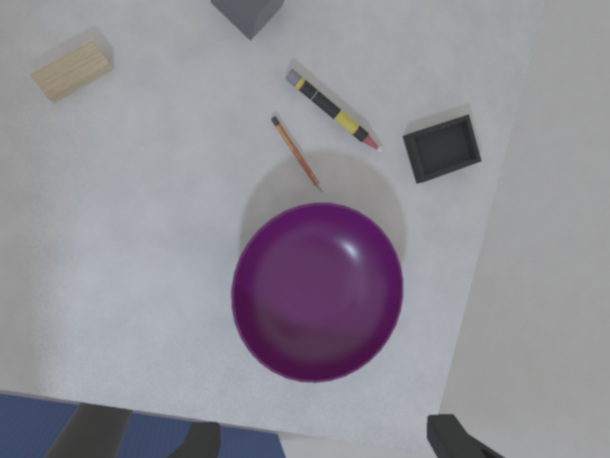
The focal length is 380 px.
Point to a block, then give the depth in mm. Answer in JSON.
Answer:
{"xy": [72, 72], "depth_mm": 375}

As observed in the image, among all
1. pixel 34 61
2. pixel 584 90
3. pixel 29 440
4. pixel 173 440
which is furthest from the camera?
pixel 584 90

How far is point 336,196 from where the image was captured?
1.544 feet

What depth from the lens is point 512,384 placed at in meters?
1.346

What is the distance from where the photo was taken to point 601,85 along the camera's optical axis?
4.687 ft

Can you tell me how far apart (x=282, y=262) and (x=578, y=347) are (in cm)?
149.2

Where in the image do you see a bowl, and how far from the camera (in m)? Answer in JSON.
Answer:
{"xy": [317, 292], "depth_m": 0.462}

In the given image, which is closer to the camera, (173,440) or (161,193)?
(161,193)

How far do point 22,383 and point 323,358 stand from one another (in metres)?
0.319

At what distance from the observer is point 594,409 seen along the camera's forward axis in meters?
1.452

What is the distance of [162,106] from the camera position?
414 mm

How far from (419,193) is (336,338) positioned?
21.9 centimetres

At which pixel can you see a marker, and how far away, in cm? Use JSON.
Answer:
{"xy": [330, 109], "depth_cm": 45.2}

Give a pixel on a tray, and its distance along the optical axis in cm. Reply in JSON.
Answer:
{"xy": [442, 148], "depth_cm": 50.7}

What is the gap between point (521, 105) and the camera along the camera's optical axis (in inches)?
52.47

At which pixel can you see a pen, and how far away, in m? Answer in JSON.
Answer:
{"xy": [296, 153], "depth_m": 0.448}

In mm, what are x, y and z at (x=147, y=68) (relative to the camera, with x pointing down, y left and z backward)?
(-175, 173, -409)

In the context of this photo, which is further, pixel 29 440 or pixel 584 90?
pixel 584 90

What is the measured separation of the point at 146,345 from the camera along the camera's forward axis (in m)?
0.414

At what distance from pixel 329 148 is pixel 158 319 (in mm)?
284

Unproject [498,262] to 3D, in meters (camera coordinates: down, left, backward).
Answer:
(0.117, -0.677, -1.320)

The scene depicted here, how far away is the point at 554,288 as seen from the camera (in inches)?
54.66
